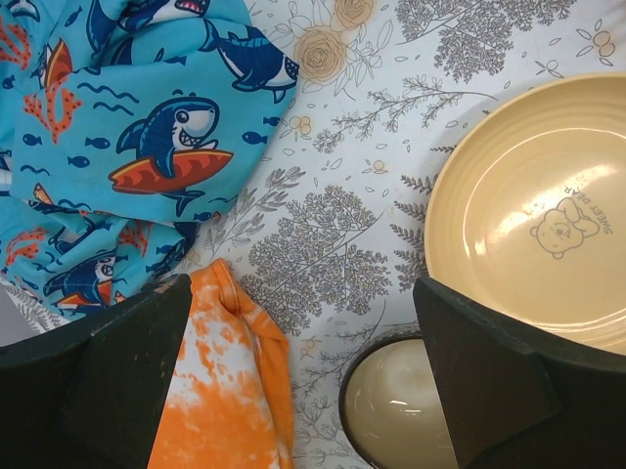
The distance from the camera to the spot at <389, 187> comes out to 290 millimeters.
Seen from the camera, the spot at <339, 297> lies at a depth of 313 millimeters.
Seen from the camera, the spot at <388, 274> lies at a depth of 302 millimeters.
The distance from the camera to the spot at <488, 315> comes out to 102 millimeters.
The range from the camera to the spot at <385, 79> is 278 millimeters.
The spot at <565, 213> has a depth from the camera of 265 millimeters.
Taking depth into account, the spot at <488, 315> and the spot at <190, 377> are 263 millimeters apart.
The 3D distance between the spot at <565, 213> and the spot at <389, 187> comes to 122 millimeters.
